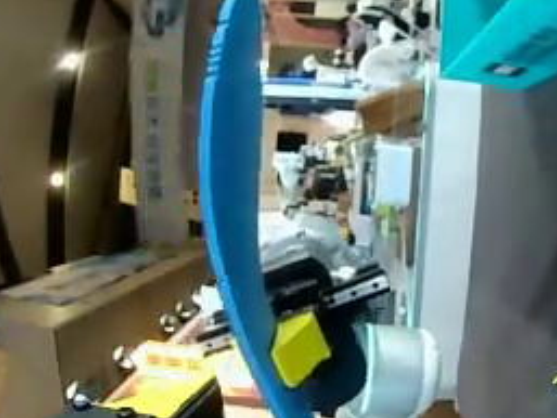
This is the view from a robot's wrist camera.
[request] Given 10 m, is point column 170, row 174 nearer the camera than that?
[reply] yes
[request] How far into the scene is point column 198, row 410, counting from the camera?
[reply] Looks like 0.10 m.
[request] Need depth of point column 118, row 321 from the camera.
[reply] Close to 5.95 m.
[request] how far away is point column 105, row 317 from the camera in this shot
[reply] Depth: 5.77 m.
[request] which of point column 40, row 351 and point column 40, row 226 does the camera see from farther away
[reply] Point column 40, row 226 is the more distant one.
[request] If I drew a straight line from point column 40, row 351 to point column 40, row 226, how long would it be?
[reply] That's roughly 2.31 m.
